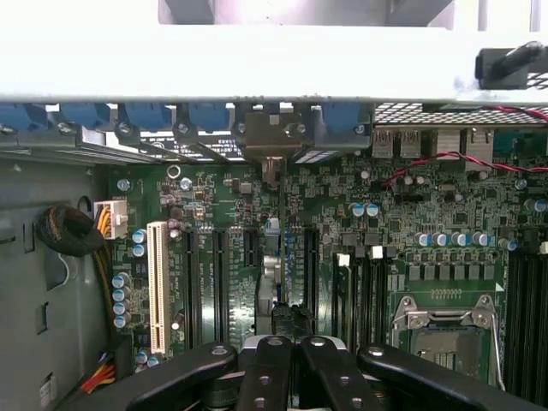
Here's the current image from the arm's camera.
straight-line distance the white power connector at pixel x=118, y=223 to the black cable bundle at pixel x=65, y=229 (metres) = 0.04
